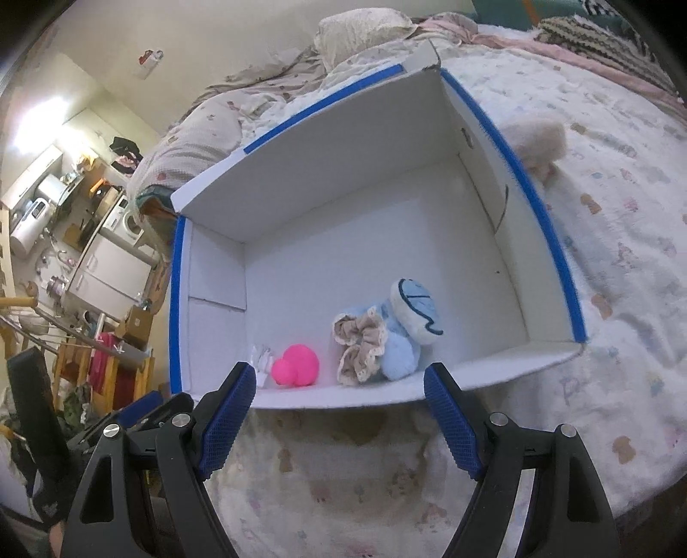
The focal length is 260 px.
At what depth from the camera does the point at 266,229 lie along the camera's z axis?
0.358 metres

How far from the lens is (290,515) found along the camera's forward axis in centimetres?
20.5

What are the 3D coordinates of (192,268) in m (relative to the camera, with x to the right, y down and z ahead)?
(-0.182, -0.035, 0.284)

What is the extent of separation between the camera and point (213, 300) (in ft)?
1.002

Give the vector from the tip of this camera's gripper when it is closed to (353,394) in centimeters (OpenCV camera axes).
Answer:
(0.7, 2.7, 3.8)

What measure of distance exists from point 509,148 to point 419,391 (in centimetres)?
15.1

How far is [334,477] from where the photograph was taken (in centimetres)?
21.3

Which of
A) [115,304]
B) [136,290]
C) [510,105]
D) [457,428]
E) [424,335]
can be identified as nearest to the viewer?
[457,428]

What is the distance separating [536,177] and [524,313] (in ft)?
0.508

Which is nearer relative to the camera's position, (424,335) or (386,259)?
(424,335)

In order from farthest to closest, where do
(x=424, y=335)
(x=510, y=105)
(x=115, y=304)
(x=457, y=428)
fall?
1. (x=115, y=304)
2. (x=510, y=105)
3. (x=424, y=335)
4. (x=457, y=428)

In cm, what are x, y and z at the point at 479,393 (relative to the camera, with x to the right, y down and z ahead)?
(11.6, 8.1, 19.1)

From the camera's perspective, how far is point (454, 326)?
0.223 m

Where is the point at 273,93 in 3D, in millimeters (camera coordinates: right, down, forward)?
(-299, -897, 879)

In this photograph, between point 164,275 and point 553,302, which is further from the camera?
point 164,275

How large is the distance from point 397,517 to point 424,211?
298 millimetres

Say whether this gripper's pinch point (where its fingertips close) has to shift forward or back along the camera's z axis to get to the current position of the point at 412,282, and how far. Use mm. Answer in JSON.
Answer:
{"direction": "forward", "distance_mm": 94}

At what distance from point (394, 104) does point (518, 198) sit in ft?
0.461

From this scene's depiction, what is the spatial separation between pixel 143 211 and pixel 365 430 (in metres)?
0.652

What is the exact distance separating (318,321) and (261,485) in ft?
0.688

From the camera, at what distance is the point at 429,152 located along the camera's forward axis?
24.7cm

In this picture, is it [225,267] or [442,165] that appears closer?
[442,165]

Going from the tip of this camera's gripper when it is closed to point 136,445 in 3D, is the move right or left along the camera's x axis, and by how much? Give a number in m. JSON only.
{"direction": "left", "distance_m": 0.067}

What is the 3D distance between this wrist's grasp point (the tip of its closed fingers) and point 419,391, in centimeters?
4.2

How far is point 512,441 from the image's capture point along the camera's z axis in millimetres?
59

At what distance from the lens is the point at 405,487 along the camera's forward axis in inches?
7.09

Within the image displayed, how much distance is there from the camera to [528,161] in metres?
0.195
